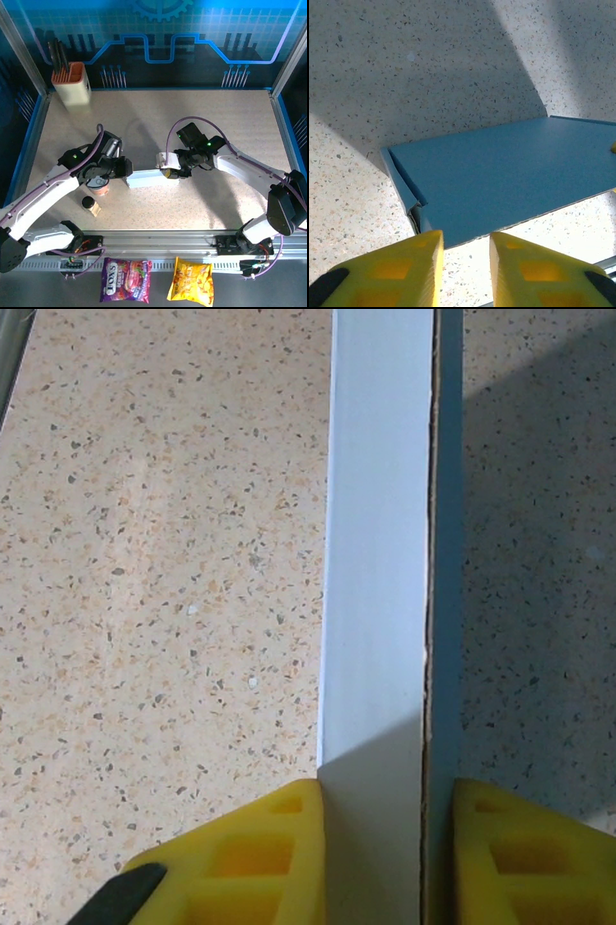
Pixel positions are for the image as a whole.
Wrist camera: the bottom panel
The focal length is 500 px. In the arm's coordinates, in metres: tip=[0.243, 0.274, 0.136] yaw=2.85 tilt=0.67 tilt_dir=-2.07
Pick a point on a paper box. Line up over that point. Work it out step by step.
Paper box: pixel (375, 566)
Going straight down, the gripper lands at: (390, 808)
Offset right in the picture: about -0.004 m
Offset up in the picture: about 0.043 m
Picture right, in the arm's axes = (cos(yaw), sin(yaw)) = (cos(2.85), sin(2.85)) = (-0.958, 0.287)
Picture up, in the arm's axes = (-sin(yaw), cos(yaw)) = (-0.287, -0.958)
Move = offset right * picture right + offset up * picture up = -0.004 * (-0.958, 0.287) + 0.043 * (-0.287, -0.958) = (-0.009, -0.042) m
Goal = tip + move = (0.243, 0.274) + (-0.009, -0.042) = (0.234, 0.232) m
Length of the move = sqrt((-0.009)^2 + (-0.042)^2) = 0.043 m
Lined up to begin with (within 0.02 m)? 0.043 >= 0.02, so no
